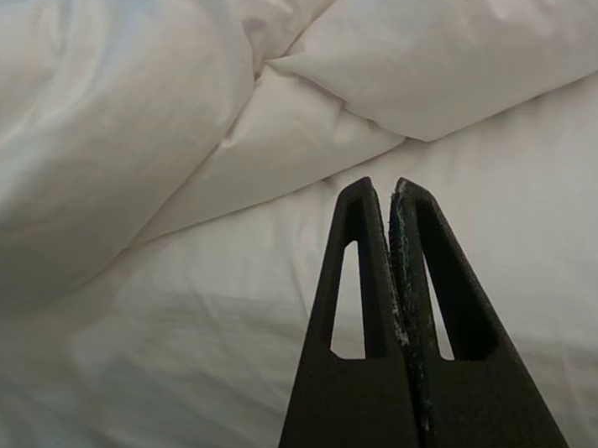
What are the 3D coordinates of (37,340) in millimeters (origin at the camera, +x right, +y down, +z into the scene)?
(-200, 89, 438)

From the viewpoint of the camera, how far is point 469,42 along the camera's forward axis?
1.285ft

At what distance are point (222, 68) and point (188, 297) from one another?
0.161 metres

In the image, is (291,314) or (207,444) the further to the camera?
(207,444)

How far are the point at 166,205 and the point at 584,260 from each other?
0.291m

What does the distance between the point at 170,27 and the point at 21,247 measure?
0.160 metres

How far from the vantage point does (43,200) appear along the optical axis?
0.309 m

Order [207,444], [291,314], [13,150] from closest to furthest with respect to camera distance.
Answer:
[13,150]
[291,314]
[207,444]

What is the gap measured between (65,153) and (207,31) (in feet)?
0.403

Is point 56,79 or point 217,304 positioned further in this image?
point 217,304

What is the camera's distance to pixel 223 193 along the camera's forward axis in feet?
1.298

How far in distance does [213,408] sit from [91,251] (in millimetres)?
163

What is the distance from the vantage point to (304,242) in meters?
0.400

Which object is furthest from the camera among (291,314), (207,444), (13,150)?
(207,444)

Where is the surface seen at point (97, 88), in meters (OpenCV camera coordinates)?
(-0.113, -0.077, 0.317)

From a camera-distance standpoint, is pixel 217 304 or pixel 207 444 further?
pixel 207 444

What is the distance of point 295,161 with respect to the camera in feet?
1.320

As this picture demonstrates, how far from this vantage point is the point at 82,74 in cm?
32.5

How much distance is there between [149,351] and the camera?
42.1 centimetres

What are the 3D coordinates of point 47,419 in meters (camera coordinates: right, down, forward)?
(-0.218, 0.171, 0.497)

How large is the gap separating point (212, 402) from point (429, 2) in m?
0.344

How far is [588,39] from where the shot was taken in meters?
0.427

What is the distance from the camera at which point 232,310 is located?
0.391 metres
